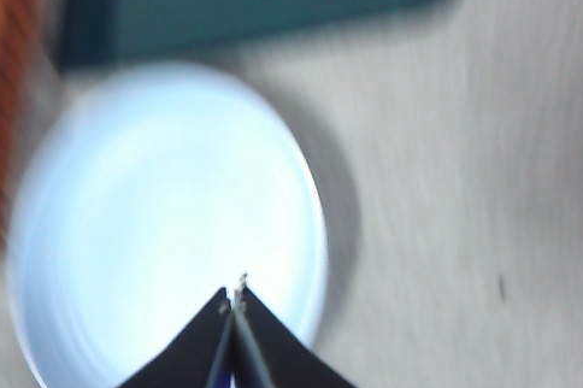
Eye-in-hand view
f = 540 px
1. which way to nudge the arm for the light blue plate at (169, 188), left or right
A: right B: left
B
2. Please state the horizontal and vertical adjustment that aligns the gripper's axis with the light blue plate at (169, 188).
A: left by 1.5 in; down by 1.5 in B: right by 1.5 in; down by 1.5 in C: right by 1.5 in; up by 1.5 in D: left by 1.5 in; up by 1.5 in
A
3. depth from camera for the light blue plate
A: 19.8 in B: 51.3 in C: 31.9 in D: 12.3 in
D
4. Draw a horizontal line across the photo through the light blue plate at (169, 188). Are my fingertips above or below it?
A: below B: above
A
